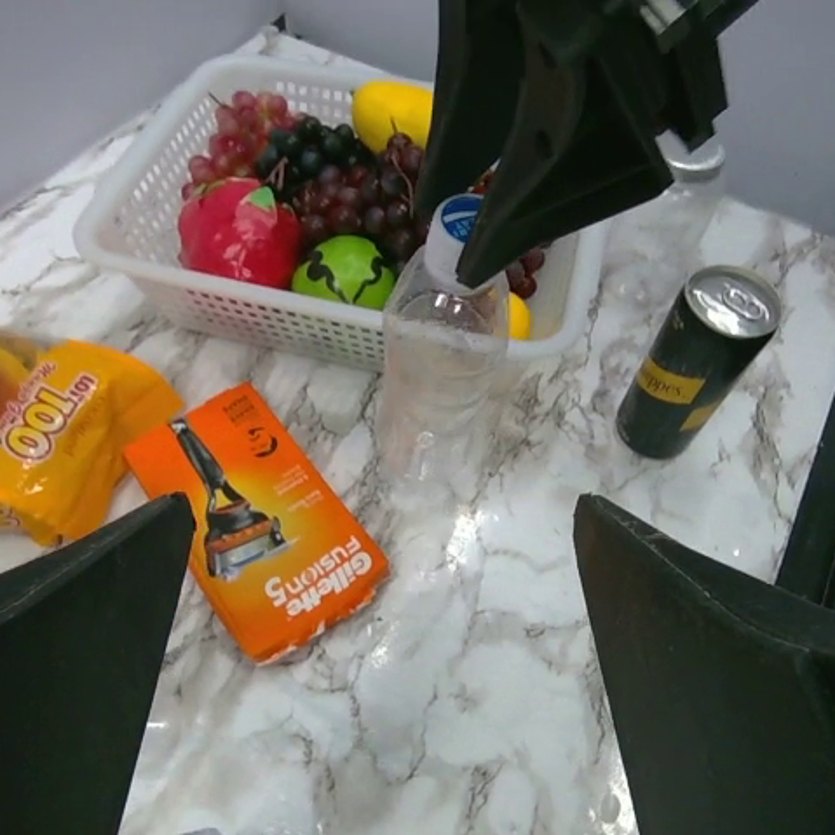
[request] If the white basket at [128, 225] had to be moved to sit on the centre marker, should it go left or right?
[reply] right
[request] Would turning the camera to the right make the white basket at [128, 225] drift toward the edge of the frame?
[reply] yes
[request] Which way should the metal lid at [731, 298] be pushed to move it toward the middle of the photo, left or right?
[reply] left
[request] To centre the orange razor box at [283, 563] in a zoomed-in view, which direction should the view window pan, right or left?
[reply] left
